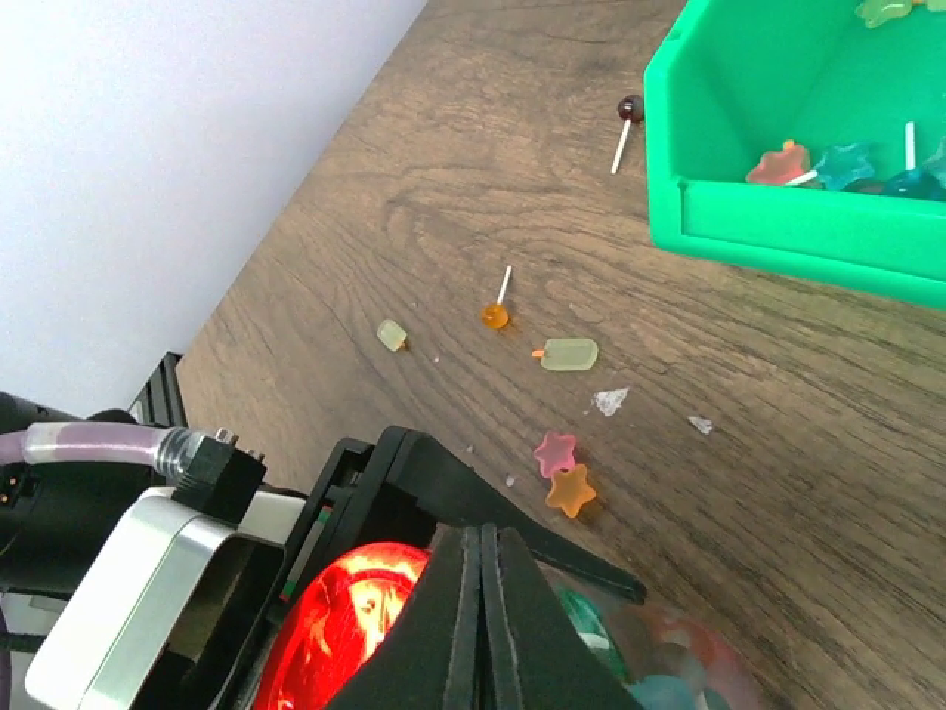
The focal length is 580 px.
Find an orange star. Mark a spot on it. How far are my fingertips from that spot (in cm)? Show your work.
Where the fingertips would meet: pixel (479, 563), depth ≈ 9.5 cm
Orange star: pixel (569, 494), depth ≈ 23.9 cm
Forward = object depth − fingertip depth = 23.9 − 9.5 = 14.4 cm
Right of the fingertips ≈ 4.0 cm
Down from the fingertips ≈ 2.3 cm
Distance = √(forward² + right² + down²) = √(14.4² + 4.0² + 2.3²) = 15.1 cm
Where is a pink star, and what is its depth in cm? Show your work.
Pixel: (553, 454)
Edge pixels: (553, 474), (556, 434)
Apparent span = √((556 − 553)² + (474 − 434)²) = 40 px
Real span ≈ 1.8 cm
Depth = focal length × real span ÷ apparent span = 580 × 1.8 ÷ 40 = 26.1 cm
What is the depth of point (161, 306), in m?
0.67
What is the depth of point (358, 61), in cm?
65.9
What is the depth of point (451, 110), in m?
0.47
